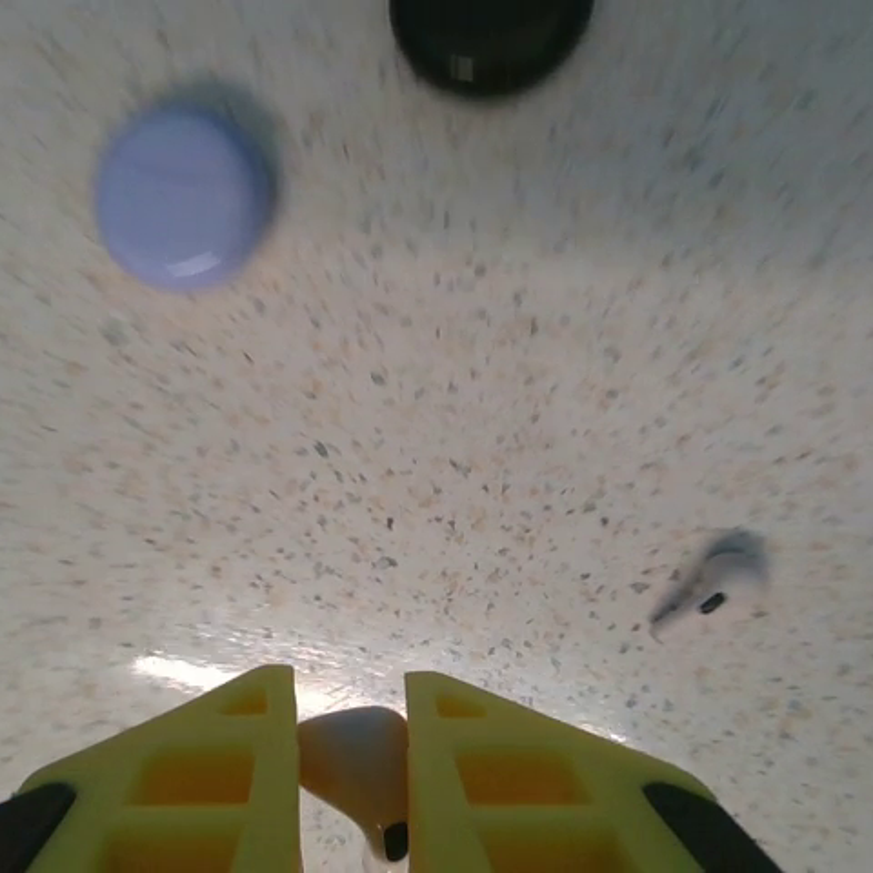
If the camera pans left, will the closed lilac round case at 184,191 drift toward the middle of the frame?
yes

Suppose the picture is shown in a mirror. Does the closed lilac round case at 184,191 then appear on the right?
yes

